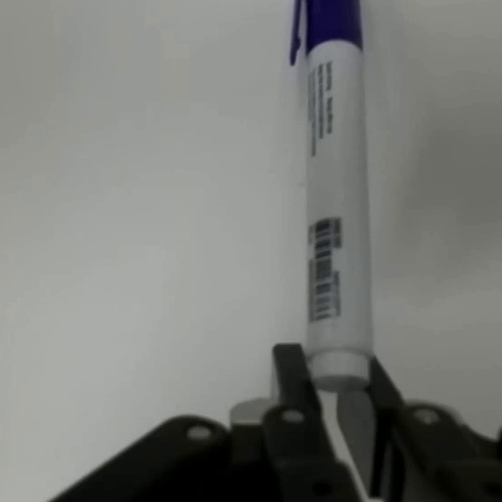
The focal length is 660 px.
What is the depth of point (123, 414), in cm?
25.1
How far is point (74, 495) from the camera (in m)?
0.103
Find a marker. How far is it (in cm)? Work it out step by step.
Pixel: (337, 239)
Opposite edges: (307, 189), (366, 187)
Size in the image = √((366 − 307)² + (189 − 187)²) = 59 px
Physical size ≈ 1.5 cm
Depth = focal length × physical size / size in the image = 660 × 1.5 / 59 = 16.8 cm
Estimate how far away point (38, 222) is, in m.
0.239
